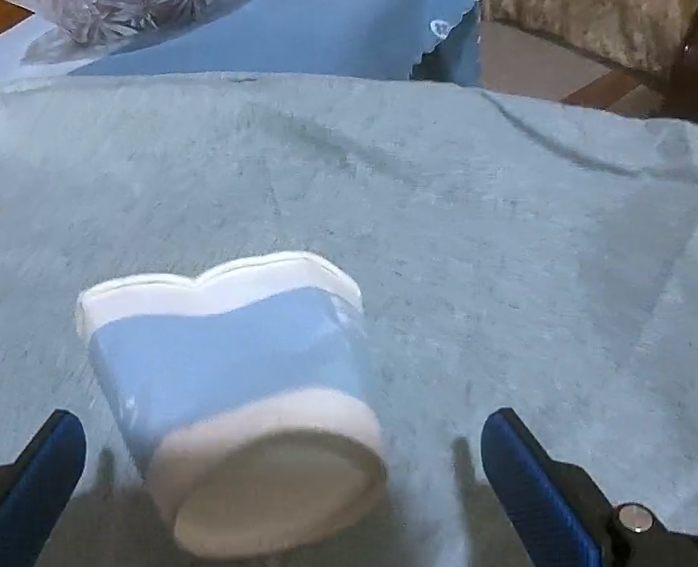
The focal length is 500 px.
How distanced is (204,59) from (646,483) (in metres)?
0.378

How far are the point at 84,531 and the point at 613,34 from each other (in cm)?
199.8

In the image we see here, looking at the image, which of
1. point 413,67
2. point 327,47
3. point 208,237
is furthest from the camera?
point 413,67

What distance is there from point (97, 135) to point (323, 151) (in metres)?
0.133

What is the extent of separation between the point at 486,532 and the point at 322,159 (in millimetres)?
157

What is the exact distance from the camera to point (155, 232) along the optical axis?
19.3 cm

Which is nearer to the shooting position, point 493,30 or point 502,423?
point 502,423

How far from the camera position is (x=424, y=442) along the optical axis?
13.2 centimetres

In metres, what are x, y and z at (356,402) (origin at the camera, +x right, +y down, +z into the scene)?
(0.002, 0.024, 0.097)

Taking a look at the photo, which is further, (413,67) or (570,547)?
(413,67)

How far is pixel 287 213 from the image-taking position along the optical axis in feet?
0.634

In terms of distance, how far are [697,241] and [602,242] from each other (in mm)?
40

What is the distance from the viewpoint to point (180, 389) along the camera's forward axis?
94 mm

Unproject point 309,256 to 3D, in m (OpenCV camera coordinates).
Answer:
(-0.012, -0.008, 0.148)

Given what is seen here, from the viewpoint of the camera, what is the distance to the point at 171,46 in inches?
14.45

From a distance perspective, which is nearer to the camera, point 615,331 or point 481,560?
point 481,560

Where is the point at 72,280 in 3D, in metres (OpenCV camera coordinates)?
(-0.111, -0.001, 0.178)

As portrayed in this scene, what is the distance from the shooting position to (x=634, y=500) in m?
0.112

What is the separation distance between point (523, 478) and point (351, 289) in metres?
0.079

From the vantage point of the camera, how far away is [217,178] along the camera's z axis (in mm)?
209

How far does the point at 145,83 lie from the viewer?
0.831ft

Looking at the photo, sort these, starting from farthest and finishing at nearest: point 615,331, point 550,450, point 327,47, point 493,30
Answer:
point 493,30 → point 327,47 → point 615,331 → point 550,450

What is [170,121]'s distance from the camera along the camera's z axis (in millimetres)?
232
